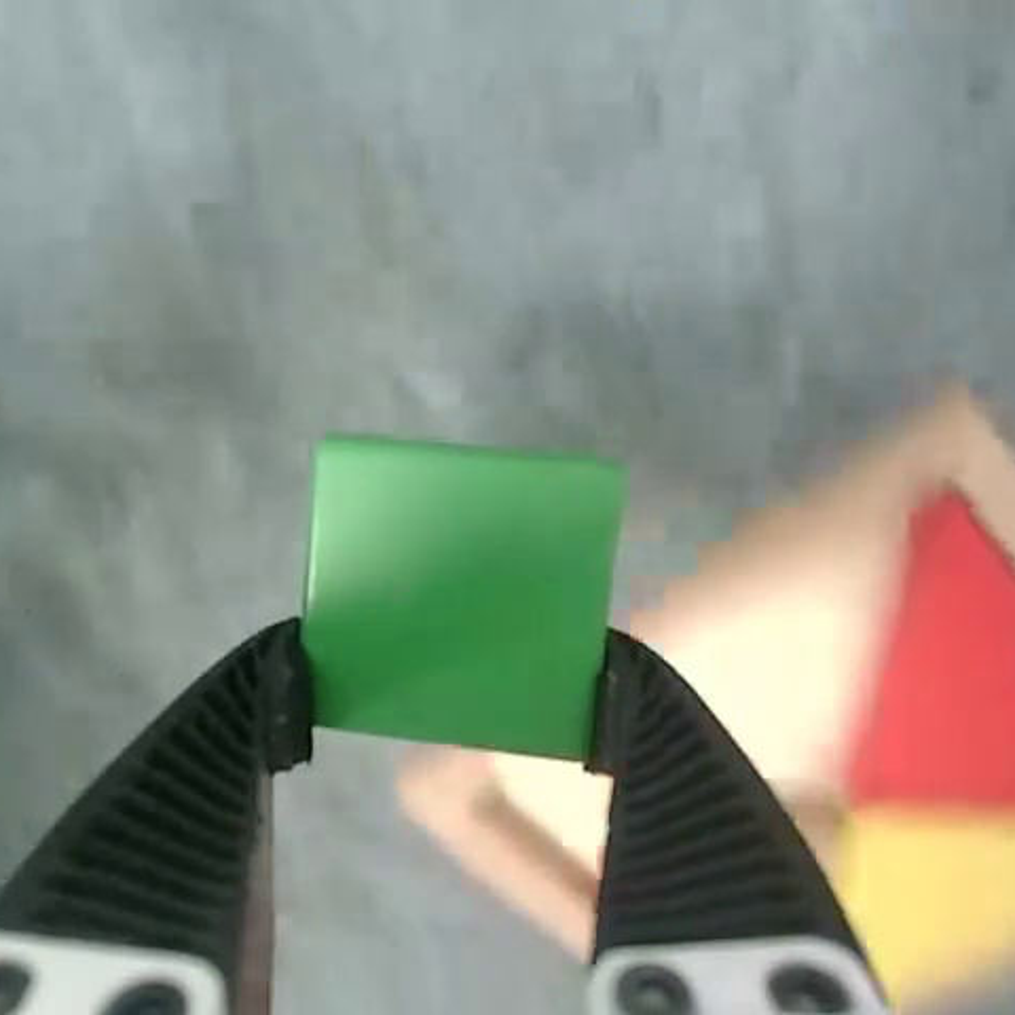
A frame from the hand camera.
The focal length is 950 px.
distance camera to the green square - 12.0 centimetres
the green square width (real) - 3.8 centimetres
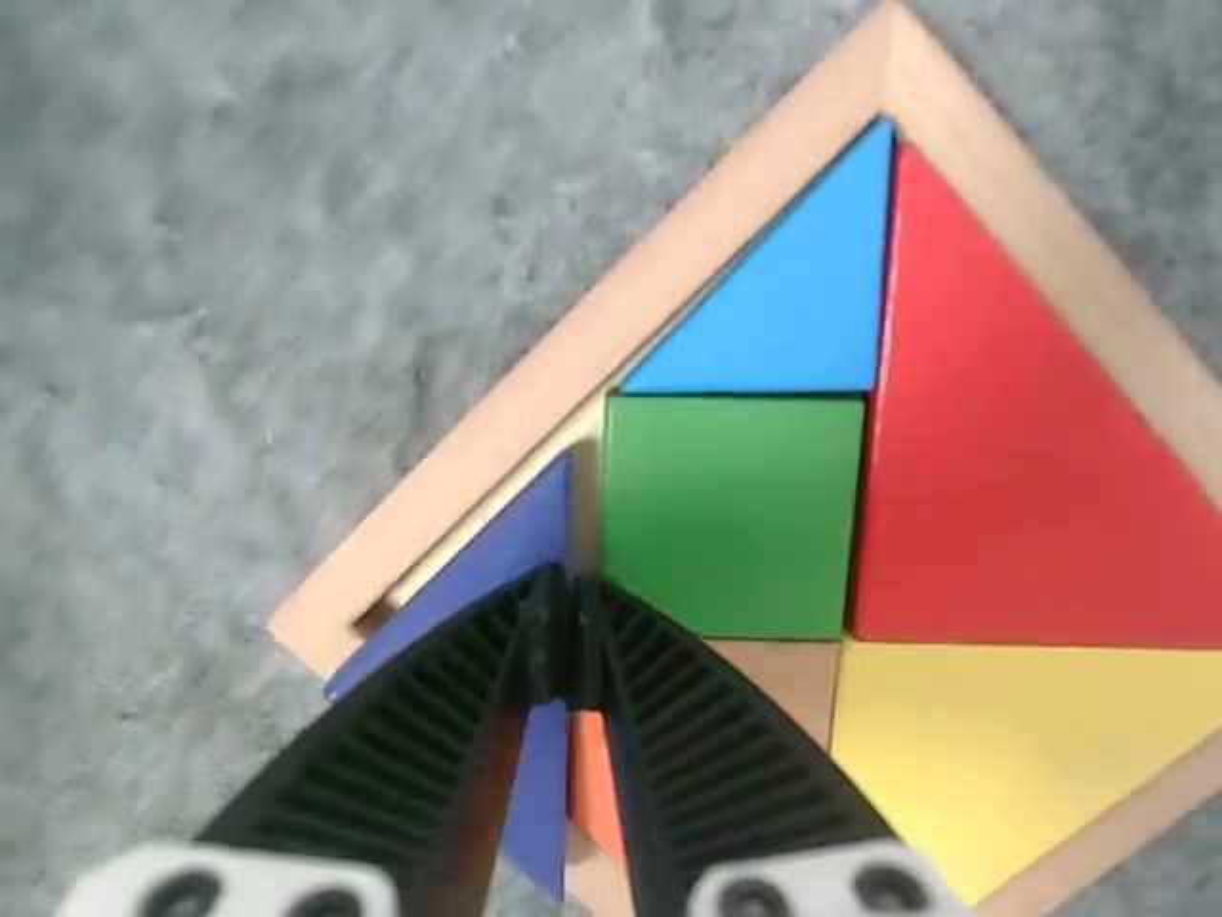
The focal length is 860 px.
distance camera to the green square - 12.0 centimetres
